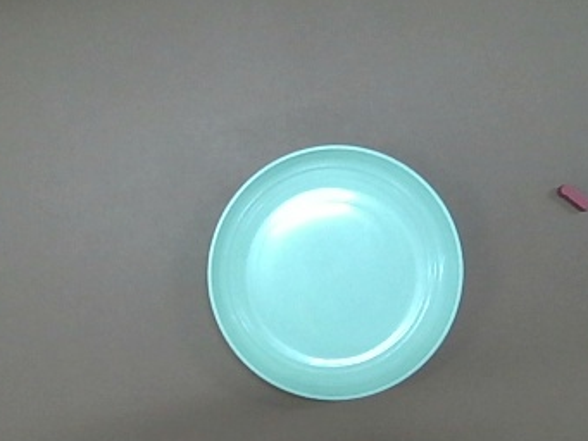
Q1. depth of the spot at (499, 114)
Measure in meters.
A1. About 0.562 meters.

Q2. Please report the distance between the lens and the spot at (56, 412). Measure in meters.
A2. About 0.523 meters.

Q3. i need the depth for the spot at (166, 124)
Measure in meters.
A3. About 0.543 meters.

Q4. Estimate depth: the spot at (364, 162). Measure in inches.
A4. About 21.0 inches.

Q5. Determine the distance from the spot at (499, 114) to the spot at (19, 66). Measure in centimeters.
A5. About 38.6 centimeters.

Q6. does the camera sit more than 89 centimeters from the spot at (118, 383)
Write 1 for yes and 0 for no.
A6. 0

